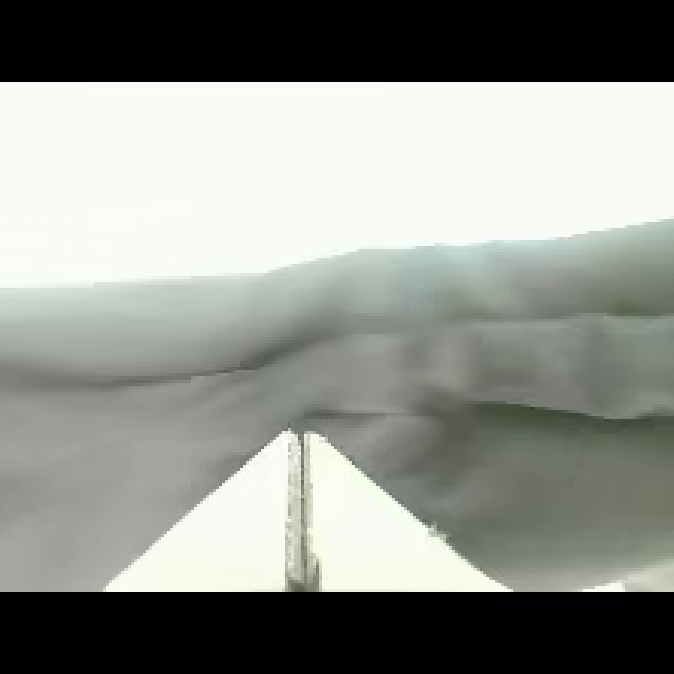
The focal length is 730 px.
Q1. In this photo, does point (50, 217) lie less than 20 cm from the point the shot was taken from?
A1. no

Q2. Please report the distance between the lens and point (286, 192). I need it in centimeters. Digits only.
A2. 35.6

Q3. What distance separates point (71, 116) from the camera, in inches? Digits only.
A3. 11.8

